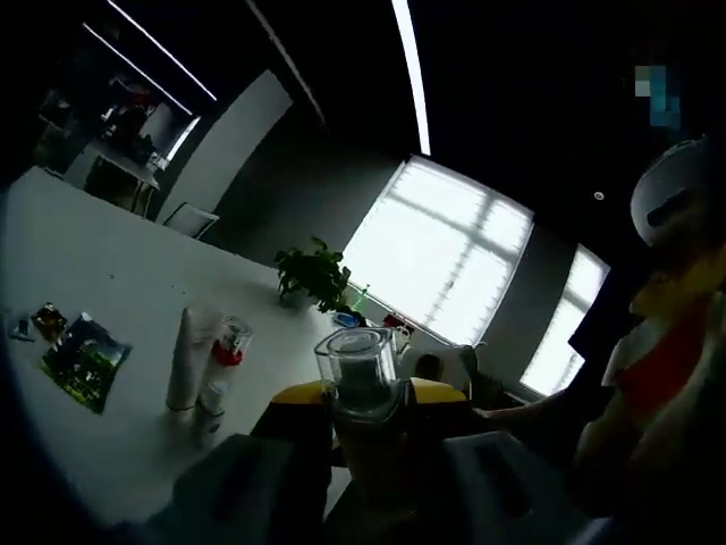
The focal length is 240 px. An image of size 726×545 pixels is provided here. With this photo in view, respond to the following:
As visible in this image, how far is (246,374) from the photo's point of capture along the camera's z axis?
1.356 feet

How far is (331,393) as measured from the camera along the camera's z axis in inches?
3.83

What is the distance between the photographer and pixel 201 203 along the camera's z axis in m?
2.355

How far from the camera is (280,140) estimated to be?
324.4cm

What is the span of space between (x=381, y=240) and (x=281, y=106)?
2291 mm

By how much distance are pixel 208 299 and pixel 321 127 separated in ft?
11.269

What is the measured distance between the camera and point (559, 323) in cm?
197.3

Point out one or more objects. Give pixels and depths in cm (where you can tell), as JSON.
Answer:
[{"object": "green packet", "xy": [82, 361]}, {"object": "jar", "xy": [361, 393], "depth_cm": 9.5}]

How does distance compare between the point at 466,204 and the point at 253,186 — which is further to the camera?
the point at 253,186

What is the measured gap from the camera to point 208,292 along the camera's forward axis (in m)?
0.628

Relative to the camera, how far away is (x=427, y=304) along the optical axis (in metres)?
2.458

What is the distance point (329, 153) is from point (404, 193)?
122.7 cm

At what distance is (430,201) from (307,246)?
5.114ft

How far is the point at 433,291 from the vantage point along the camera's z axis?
2466 millimetres

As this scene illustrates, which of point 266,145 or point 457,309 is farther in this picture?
point 266,145

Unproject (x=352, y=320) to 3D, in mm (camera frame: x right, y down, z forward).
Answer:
(-91, 284, 1372)

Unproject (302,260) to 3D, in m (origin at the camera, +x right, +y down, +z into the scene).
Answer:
(-0.300, -0.051, 1.069)

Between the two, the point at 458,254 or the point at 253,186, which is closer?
the point at 458,254
